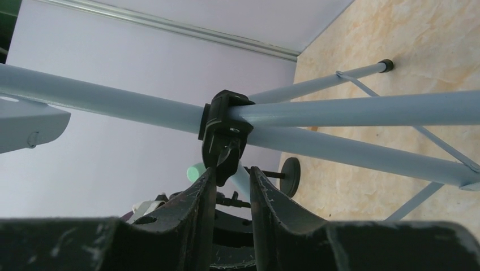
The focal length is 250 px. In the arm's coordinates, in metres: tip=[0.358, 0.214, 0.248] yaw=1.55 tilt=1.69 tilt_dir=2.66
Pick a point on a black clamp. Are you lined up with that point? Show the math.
Black clamp: pixel (224, 132)
Going straight down, the gripper lands at: (233, 170)
Offset right in the picture ≈ 0.019 m, after correcting for the viewing angle (in raw pixels, the point is left of the landing spot)
Offset up in the picture ≈ 0.011 m
Picture right, in the arm's axes = (cos(yaw), sin(yaw)) = (cos(1.55), sin(1.55)) = (0.021, 1.000)
Picture up, in the arm's axes = (-sin(yaw), cos(yaw)) = (-1.000, 0.021)
Move = offset right * picture right + offset up * picture up = 0.019 * (0.021, 1.000) + 0.011 * (-1.000, 0.021) = (-0.011, 0.019) m
Goal = tip + move = (0.358, 0.214) + (-0.011, 0.019) = (0.347, 0.233) m
Length of the move = sqrt((-0.011)^2 + 0.019^2) = 0.022 m
Lined up (within 0.02 m)? 0.022 >= 0.02, so no
